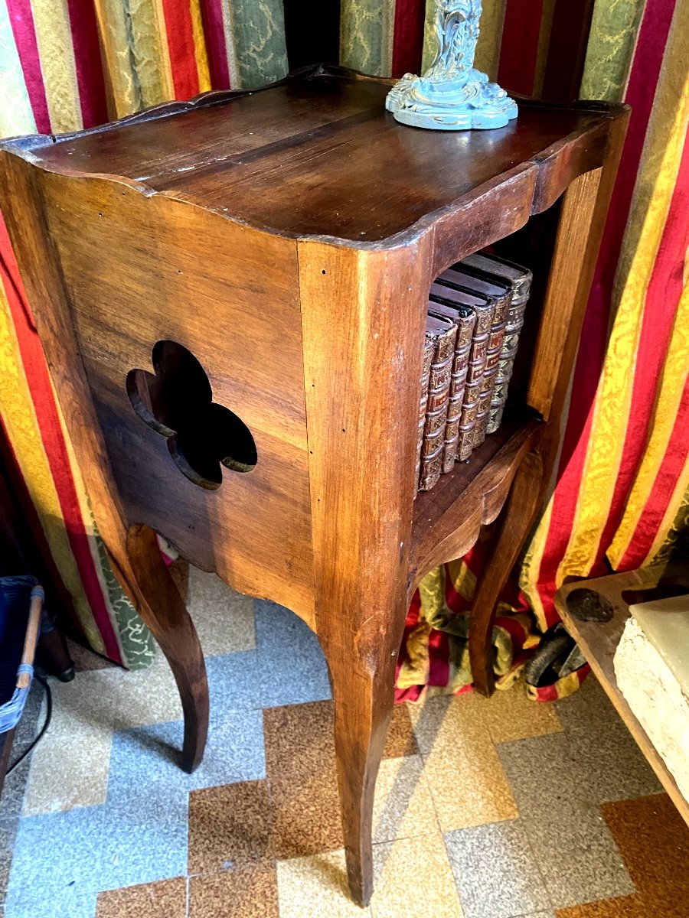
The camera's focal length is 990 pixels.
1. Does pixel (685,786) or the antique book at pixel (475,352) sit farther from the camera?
Pixel (685,786) is the farther one.
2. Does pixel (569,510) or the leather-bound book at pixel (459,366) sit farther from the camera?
Pixel (569,510) is the farther one.
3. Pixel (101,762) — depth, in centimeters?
Depth: 129.9 cm.
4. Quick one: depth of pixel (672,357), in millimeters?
Somewhere near 1106 mm.
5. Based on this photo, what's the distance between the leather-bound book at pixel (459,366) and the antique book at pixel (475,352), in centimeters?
2.2 cm or so.
